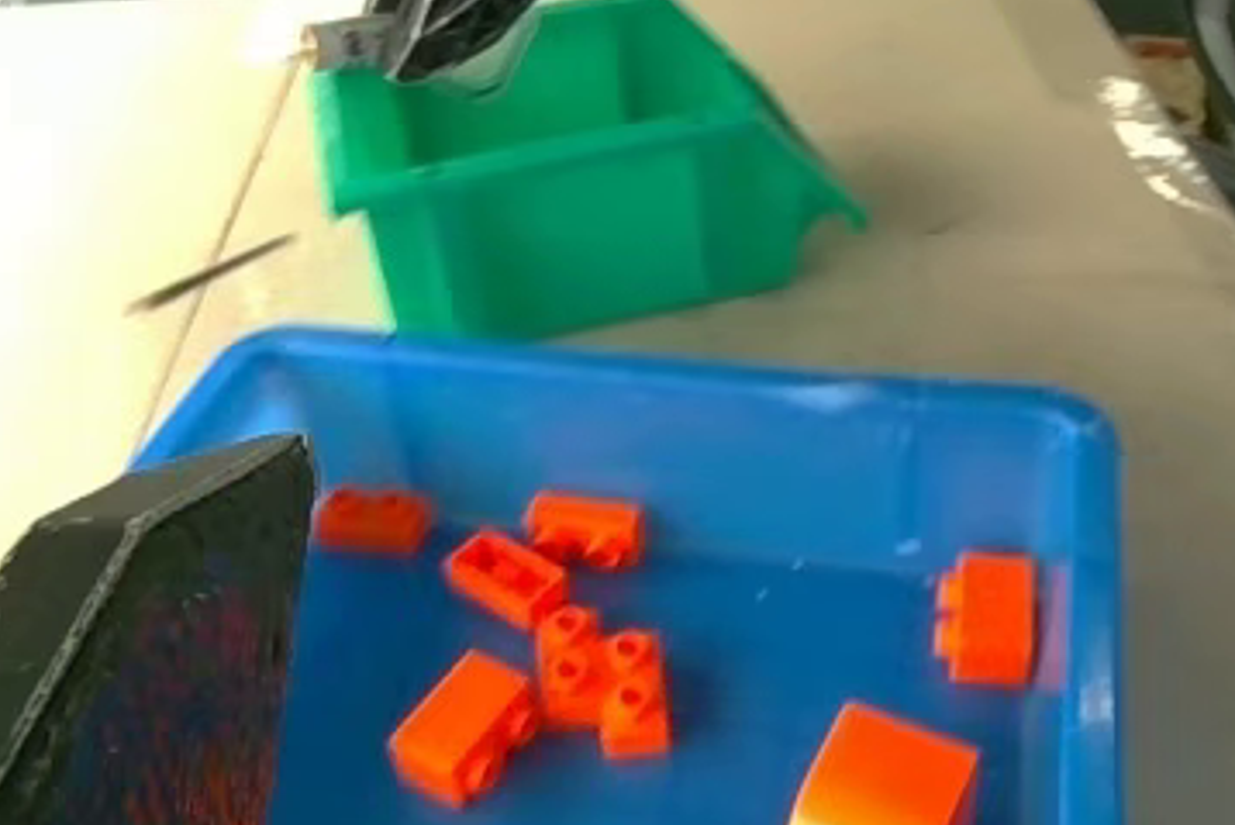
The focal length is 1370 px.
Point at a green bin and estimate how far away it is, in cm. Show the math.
Pixel: (629, 177)
Opposite edges: (350, 213), (785, 121)
Size in pixels = √((785 − 350)² + (213 − 121)²) = 445 px
Real size ≈ 13.0 cm
Depth = focal length × real size ÷ size in pixels = 1370 × 13.0 ÷ 445 = 40.0 cm
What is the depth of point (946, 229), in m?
0.479
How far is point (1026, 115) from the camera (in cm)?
53.3
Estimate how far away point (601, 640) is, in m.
0.335
